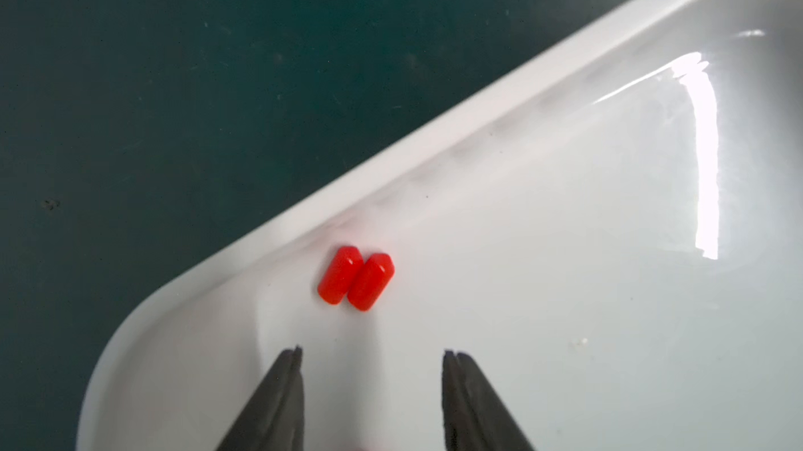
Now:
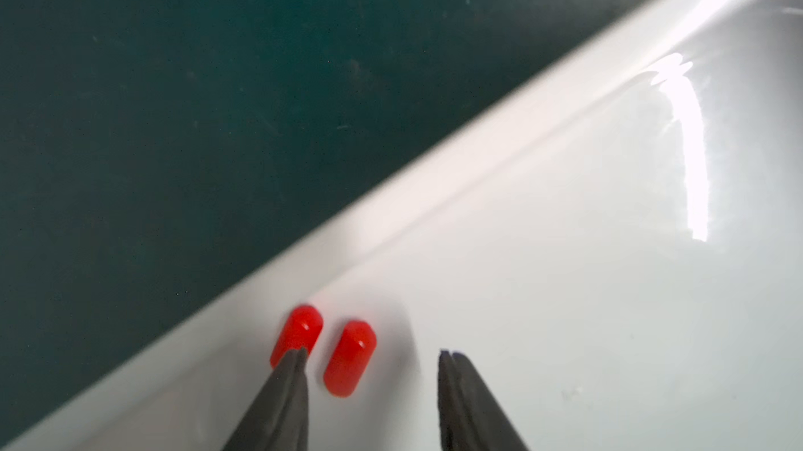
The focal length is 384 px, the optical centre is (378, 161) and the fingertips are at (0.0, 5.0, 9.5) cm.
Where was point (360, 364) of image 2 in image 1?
[380, 285]
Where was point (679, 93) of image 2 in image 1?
[677, 95]
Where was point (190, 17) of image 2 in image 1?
[285, 13]
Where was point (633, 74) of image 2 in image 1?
[639, 78]
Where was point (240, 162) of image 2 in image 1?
[312, 130]
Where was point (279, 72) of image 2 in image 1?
[351, 60]
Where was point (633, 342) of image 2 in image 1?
[630, 308]
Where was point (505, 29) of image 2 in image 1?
[536, 36]
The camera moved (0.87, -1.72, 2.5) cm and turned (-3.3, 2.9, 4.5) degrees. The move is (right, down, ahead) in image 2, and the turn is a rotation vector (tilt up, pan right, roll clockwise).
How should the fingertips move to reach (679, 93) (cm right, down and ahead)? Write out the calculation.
Same point in image 1: (677, 95)
Lens distortion: small
With the camera's turn undone = (677, 95) rotated by (3.3, -2.9, -4.5) degrees = (644, 53)
Parallax in y = 53 - 93 = -40 px
Pixels from centre = 53 - 161 = -108 px
Depth = (focal length * move down - pixels from centre * move ahead) / parallax = (384 * (-1.72) - (-108) * 2.5) / (-40) = (-660.48 - (-270)) / (-40) = -390.48 / (-40) = 9.8 cm
Right of the camera = (x - centre x) * depth / focal length = (679 - 378) * 9.8 / 384 = 7.7 cm
Down from the camera = (y - centre y) * depth / focal length = (93 - 161) * 9.8 / 384 = -1.7 cm
Offset = (right, down, depth) - fingertips = (7.7, -1.7, 9.8) - (0.0, 5.0, 9.5) = (7.7, -6.7, 0.3) cm
Would the fingertips close on that exact spot? no
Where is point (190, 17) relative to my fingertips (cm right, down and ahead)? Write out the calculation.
Same point in image 1: (285, 13)
Lens distortion: small
With the camera's turn undone = (285, 13) rotated by (3.3, -2.9, -4.5) degrees = (249, -6)
Parallax in x = 249 - 190 = 59 px
Pixels from centre = 249 - 378 = -129 px
Depth = (focal length * move right - pixels from centre * move ahead) / parallax = (384 * 0.87 - (-129) * 2.5) / 59 = (334.08 - (-322.5)) / 59 = 656.58 / 59 = 11.1 cm
Right of the camera ≈ -5.4 cm
Down from the camera ≈ -3.9 cm
Offset = (right, down, depth) - fingertips = (-5.4, -3.9, 11.1) - (0.0, 5.0, 9.5) = (-5.4, -8.9, 1.6) cm
Would the fingertips close on that exact spot? no
